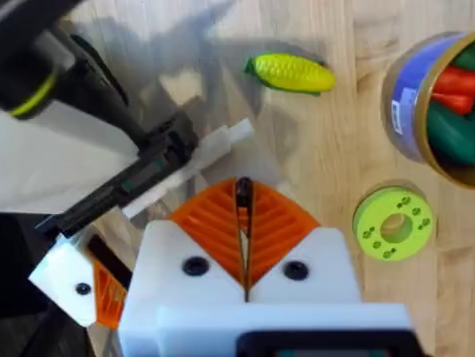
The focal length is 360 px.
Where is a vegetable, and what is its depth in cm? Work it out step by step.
Location: (286, 72)
Endpoints: (246, 66), (335, 79)
Size in the image = √((335 − 246)² + (79 − 66)²) = 90 px
Actual size ≈ 8.8 cm
Distance = focal length × actual size / size in the image = 360 × 8.8 / 90 = 35.2 cm
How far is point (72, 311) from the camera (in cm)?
24.4
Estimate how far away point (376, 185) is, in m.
0.417
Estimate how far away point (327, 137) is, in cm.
39.6
